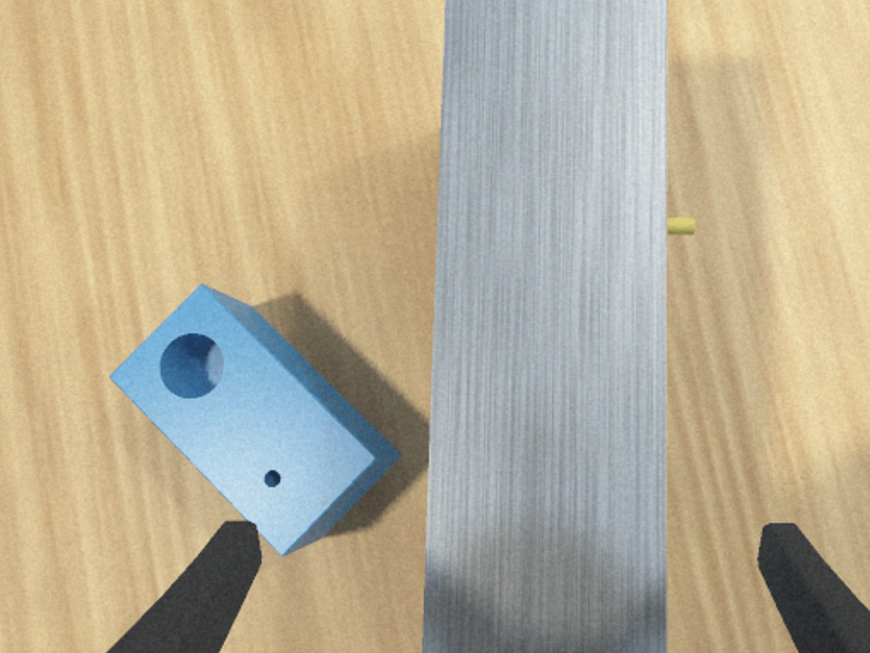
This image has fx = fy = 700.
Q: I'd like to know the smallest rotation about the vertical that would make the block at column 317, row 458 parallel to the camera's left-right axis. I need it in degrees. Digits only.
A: 45
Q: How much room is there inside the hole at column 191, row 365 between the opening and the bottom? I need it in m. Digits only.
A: 0.02
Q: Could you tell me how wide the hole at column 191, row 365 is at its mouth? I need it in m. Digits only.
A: 0.02
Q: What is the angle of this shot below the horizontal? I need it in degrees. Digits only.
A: 78
